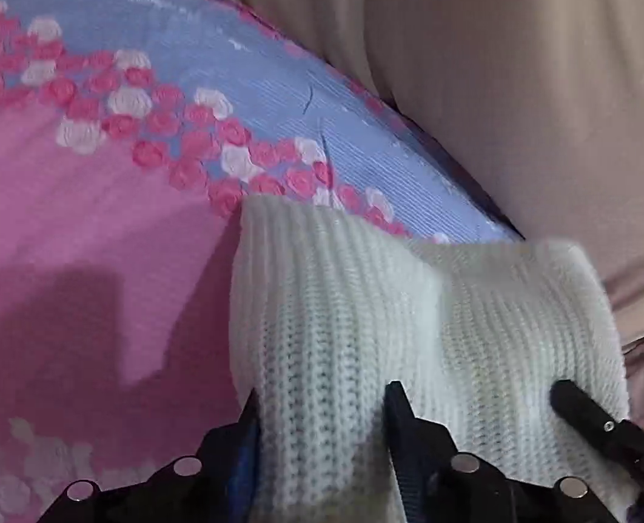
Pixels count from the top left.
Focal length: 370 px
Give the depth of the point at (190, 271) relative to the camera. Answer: 19.9 centimeters.
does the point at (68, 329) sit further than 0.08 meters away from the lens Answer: Yes.
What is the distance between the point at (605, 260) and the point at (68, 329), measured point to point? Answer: 70.6 centimeters.
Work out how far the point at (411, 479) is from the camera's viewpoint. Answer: 7.9 centimeters.
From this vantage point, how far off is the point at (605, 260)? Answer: 50.5 centimeters.
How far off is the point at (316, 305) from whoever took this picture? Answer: 13.3 centimeters.
